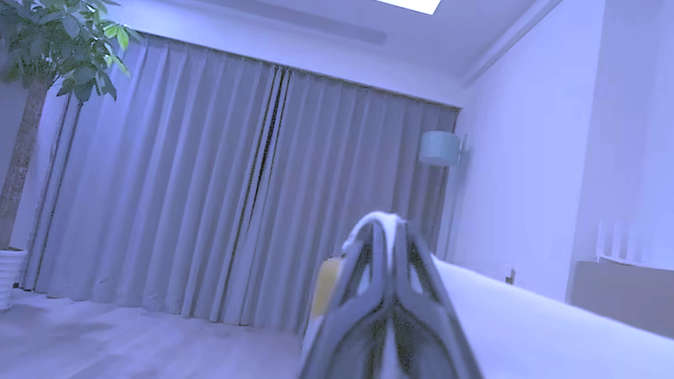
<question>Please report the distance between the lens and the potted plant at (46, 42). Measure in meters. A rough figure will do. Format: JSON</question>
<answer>{"result_m": 2.6}</answer>
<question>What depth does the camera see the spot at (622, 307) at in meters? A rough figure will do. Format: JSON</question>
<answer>{"result_m": 1.4}</answer>
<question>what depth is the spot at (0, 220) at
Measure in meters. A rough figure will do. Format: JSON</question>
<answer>{"result_m": 2.7}</answer>
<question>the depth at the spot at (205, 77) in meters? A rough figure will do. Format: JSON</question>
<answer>{"result_m": 3.6}</answer>
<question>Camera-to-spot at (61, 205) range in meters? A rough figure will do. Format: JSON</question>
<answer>{"result_m": 3.4}</answer>
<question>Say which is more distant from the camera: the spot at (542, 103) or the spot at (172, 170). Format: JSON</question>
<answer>{"result": "spot at (172, 170)"}</answer>
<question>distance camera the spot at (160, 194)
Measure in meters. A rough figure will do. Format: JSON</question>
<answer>{"result_m": 3.5}</answer>
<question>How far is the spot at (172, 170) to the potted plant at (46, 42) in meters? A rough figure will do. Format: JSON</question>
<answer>{"result_m": 1.2}</answer>
